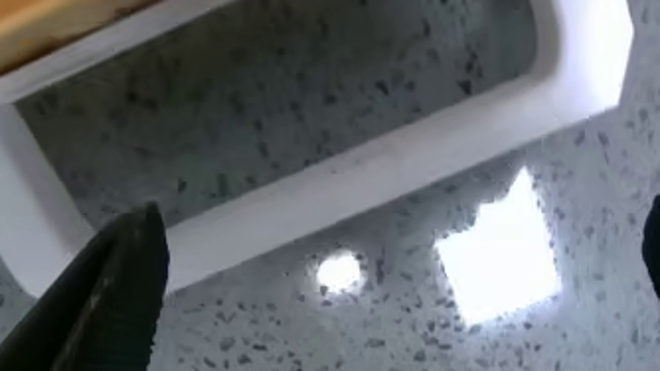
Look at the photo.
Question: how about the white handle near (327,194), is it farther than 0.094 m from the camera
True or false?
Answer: True

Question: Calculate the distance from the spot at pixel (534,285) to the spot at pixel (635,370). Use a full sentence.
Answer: The distance of the spot at pixel (534,285) from the spot at pixel (635,370) is about 0.044 m.

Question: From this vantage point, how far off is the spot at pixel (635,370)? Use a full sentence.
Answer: Seen from the camera, the spot at pixel (635,370) lies at a depth of 0.187 m.

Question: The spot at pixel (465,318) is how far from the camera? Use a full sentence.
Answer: The z-distance from the camera to the spot at pixel (465,318) is 0.183 m.

